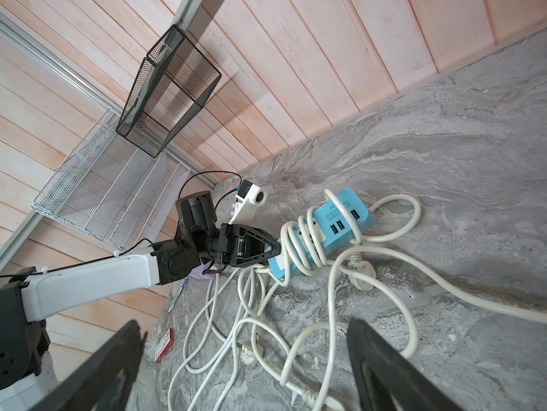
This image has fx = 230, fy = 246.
What's the range from the camera to the point at <259, 248>?
Answer:
~38.3 centimeters.
Which is further off, the point at <206, 115> or the point at <445, 239>?
Answer:
The point at <206, 115>.
Depth-wise, the point at <441, 202> or the point at <379, 156>: which comes first?
Answer:
The point at <441, 202>.
From the camera, how far is the point at <310, 397>?
Answer:
~29.5 centimeters.
Distance of the point at <499, 235> from the lens?
Answer:
~26.3 centimeters.
Compute the norm of the vector from the point at <310, 397> to the point at <499, 235>.
Answer:
~27.0 centimeters.
